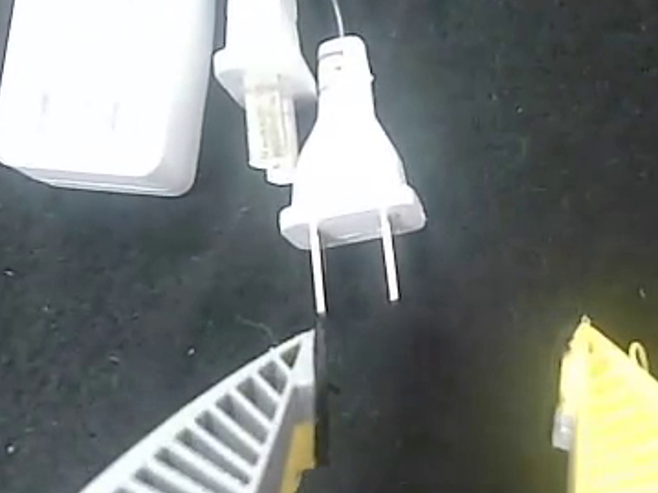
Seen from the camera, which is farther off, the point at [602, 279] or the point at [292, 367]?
Farther: the point at [602, 279]
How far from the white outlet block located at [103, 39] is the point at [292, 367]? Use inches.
Roughly 2.6 inches in a straight line.
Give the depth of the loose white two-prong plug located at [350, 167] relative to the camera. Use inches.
Approximately 5.6 inches.
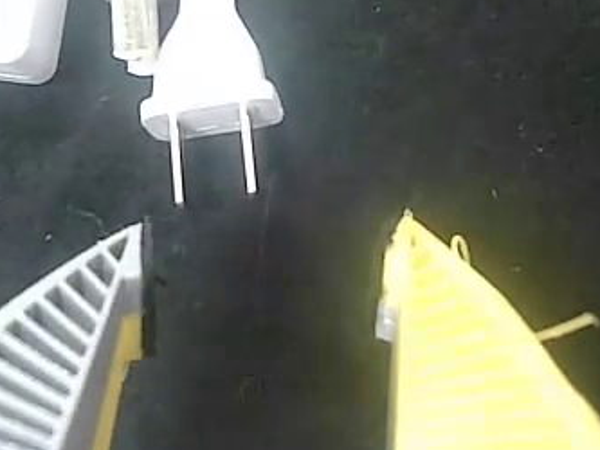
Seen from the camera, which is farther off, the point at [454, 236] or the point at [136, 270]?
Farther: the point at [454, 236]
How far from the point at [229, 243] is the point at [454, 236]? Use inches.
Roughly 1.6 inches in a straight line.
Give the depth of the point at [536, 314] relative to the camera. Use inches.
Approximately 5.9 inches.
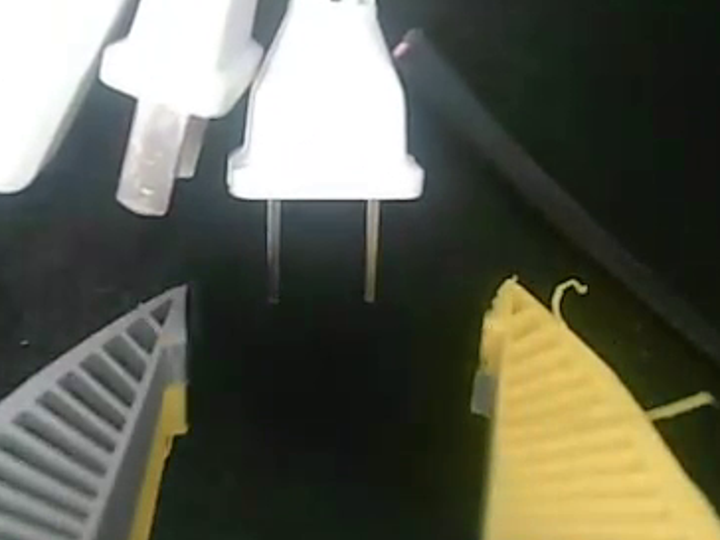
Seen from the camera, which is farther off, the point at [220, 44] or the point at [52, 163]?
Farther: the point at [52, 163]
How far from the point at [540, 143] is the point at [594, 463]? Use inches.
Roughly 1.8 inches in a straight line.
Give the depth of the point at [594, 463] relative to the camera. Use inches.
Approximately 3.9 inches.
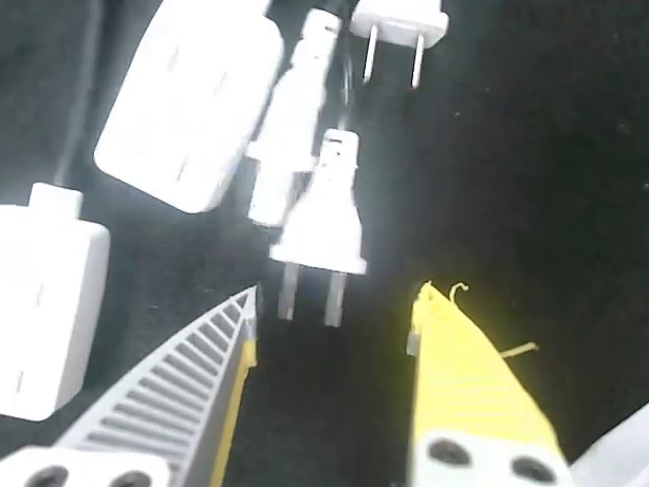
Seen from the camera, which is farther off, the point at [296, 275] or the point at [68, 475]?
Farther: the point at [296, 275]
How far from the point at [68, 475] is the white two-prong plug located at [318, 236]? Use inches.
Roughly 2.9 inches in a straight line.
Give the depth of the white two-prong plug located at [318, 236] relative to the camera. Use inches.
Approximately 4.8 inches.
